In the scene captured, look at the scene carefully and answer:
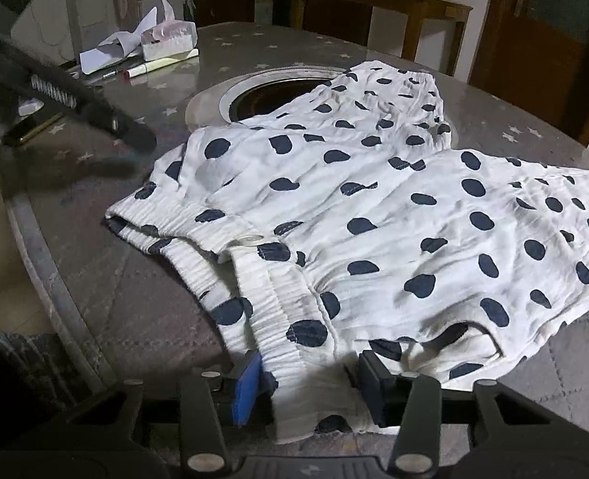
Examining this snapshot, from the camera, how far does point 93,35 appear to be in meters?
2.54

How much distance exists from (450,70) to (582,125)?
0.91m

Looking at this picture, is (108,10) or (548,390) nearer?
(548,390)

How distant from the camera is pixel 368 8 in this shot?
207.4 cm

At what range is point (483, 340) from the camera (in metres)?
0.16

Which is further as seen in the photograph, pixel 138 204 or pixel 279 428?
pixel 138 204

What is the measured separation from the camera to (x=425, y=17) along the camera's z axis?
1312 millimetres

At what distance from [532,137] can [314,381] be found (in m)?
0.49

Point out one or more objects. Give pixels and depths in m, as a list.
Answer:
- dark wooden door (561, 25): 1.395 m

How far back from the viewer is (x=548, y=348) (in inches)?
7.11

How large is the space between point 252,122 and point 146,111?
0.15 m

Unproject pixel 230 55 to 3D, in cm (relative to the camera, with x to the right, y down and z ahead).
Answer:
(-11.5, -32.9, 56.2)

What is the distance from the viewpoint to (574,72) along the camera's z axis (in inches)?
58.91

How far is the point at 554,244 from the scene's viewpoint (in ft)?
0.79

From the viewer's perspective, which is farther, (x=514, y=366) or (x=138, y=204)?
(x=138, y=204)

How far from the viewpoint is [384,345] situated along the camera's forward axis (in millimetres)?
169

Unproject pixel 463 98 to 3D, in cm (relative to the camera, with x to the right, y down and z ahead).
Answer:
(26.4, -23.1, 48.7)

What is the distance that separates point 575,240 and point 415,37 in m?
1.46
